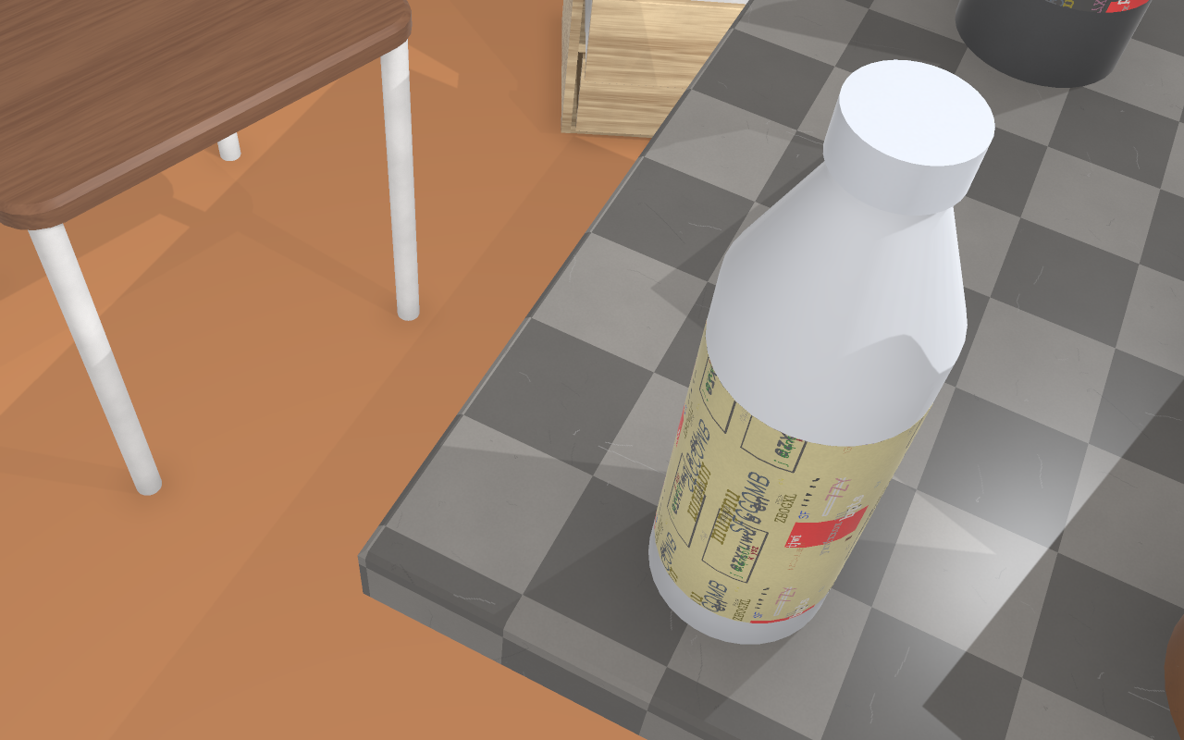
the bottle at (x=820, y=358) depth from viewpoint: 9.9 inches
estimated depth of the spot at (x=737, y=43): 20.8 inches
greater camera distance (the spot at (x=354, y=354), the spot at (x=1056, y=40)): the spot at (x=354, y=354)
